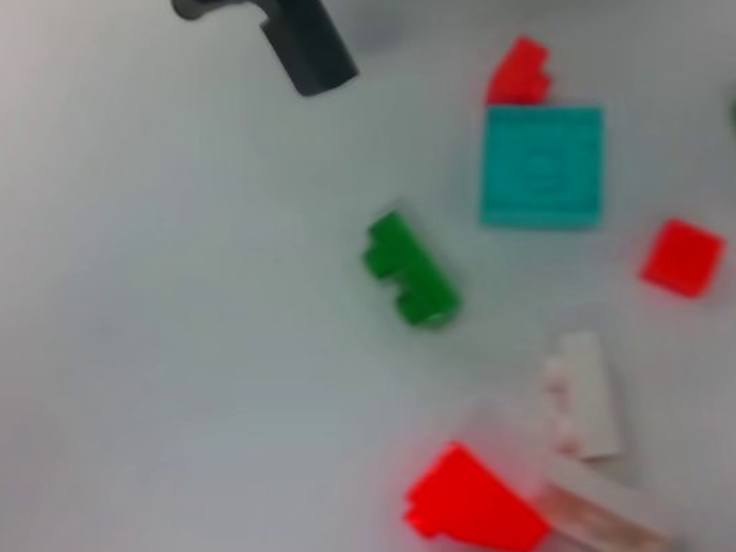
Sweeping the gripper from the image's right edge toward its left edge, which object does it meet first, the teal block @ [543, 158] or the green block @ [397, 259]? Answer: the teal block
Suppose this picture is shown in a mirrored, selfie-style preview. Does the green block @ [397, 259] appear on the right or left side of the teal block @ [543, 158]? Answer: right
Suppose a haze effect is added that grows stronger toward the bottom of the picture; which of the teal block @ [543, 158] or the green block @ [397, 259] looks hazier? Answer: the green block
